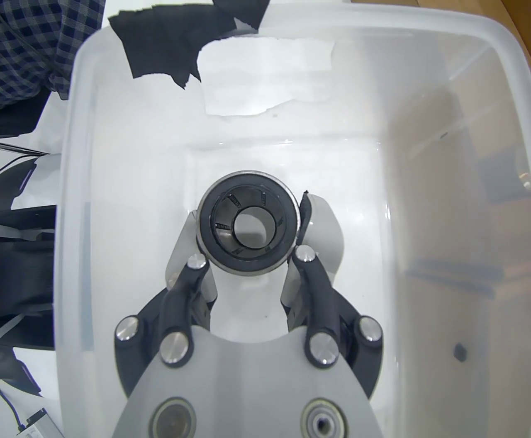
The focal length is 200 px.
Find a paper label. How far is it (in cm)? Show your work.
Position in the image: (265, 79)
Edges: (200, 77), (329, 74)
Size in the image = sqrt((329 - 200)**2 + (77 - 74)**2) = 129 px
True size ~ 7.0 cm
Depth = focal length * true size / size in the image = 200 * 7.0 / 129 = 10.9 cm
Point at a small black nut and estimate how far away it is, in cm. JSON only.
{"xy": [459, 351], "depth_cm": 10.2}
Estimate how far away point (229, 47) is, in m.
0.089
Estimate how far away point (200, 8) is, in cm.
7.3
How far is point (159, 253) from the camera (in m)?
0.165
